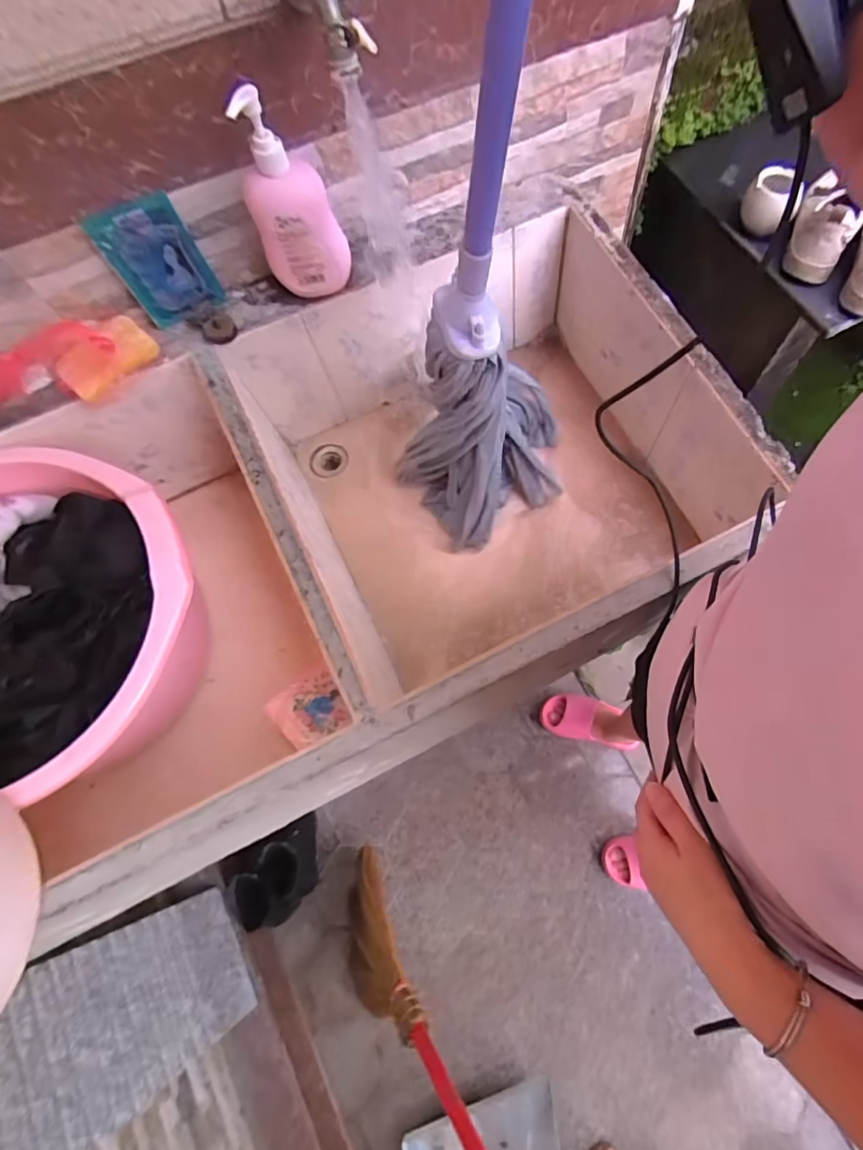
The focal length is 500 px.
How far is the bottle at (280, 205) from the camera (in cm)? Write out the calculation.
Endpoints: (239, 87), (327, 298)
Real size ~ 24.6 cm
Apparent size = sqrt((327 - 239)**2 + (298 - 87)**2) = 229 px
Distance = focal length * real size / apparent size = 500 * 24.6 / 229 = 53.7 cm
